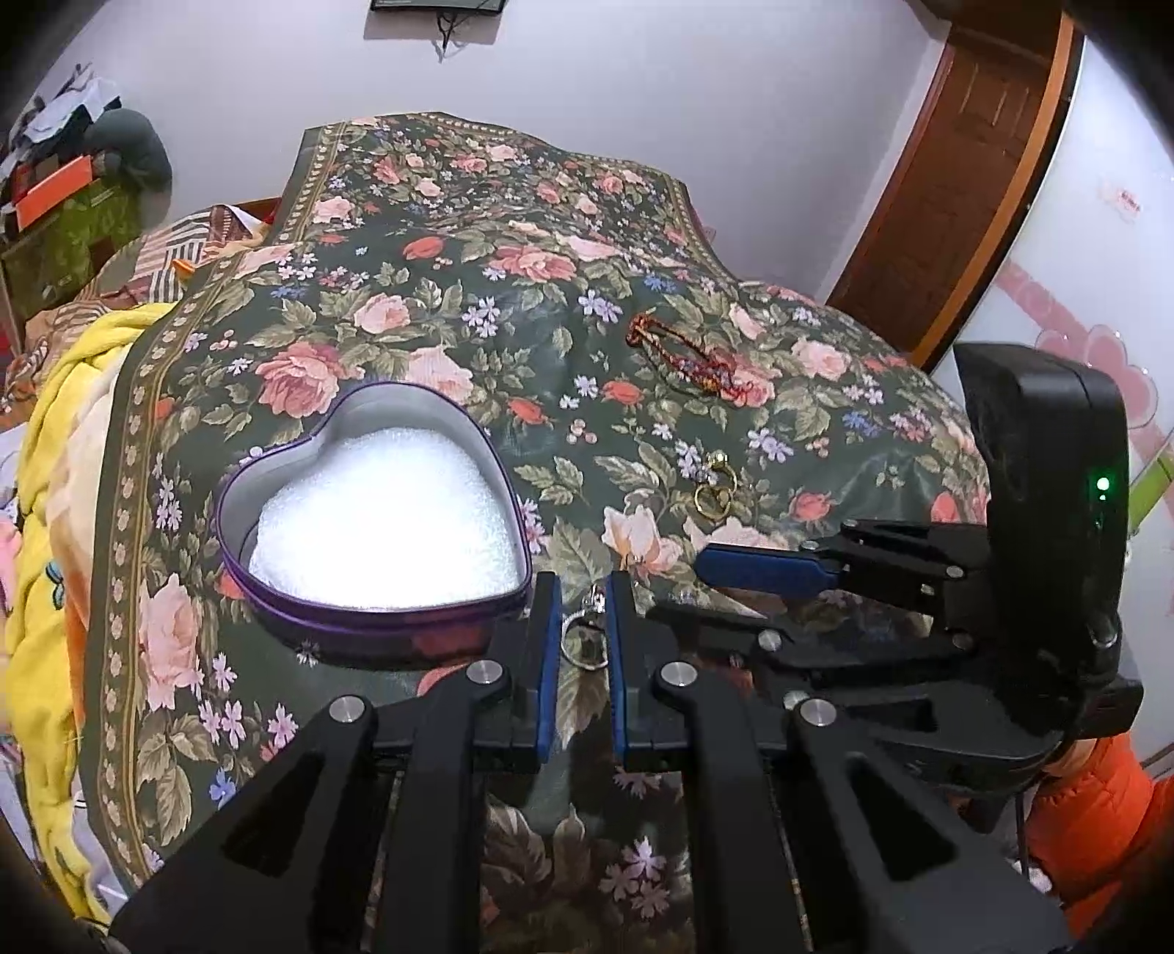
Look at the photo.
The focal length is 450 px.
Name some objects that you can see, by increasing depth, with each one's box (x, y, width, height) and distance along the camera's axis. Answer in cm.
1. heart-shaped tin box: [215, 382, 317, 285], 11.5 cm
2. white foam sheet: [249, 428, 273, 183], 13.2 cm

